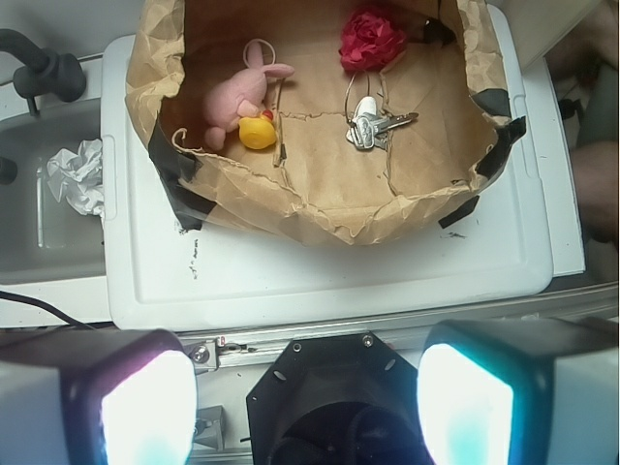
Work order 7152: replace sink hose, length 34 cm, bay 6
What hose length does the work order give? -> The work order gives a hose length of 34 cm.
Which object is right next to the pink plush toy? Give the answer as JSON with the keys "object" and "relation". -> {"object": "yellow rubber duck", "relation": "next to the pink plush toy"}
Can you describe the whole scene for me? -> An open container with crumpled sides and dark tape at its corners sits on a white plastic surface, holding a pink soft toy, a yellow toy, a red flower-like item and some metal keys. To the left is a grey sink with a dark faucet and something white and crumpled in it. Two gripper fingers with glowing ends show at the bottom of the view.
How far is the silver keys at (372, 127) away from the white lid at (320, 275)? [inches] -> 5.7 inches
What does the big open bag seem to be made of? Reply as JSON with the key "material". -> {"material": "brown paper"}
